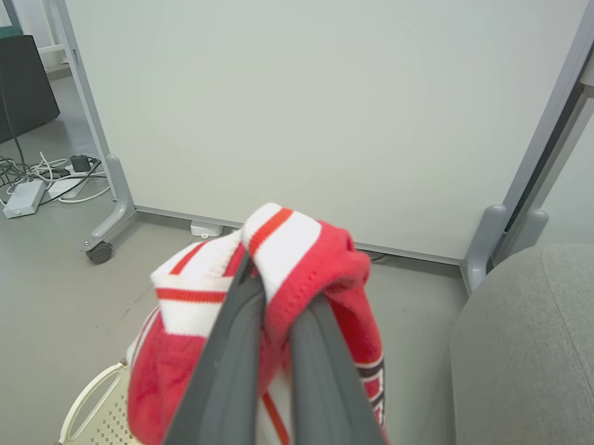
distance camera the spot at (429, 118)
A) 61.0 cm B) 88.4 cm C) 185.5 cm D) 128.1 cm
A
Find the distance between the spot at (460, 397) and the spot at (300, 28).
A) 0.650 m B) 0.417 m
A
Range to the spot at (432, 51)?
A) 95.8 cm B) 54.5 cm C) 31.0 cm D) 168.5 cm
B
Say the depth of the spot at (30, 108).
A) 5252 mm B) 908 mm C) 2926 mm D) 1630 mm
D
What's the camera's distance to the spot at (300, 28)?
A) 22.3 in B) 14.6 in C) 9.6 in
A
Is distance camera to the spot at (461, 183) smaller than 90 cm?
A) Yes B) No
A
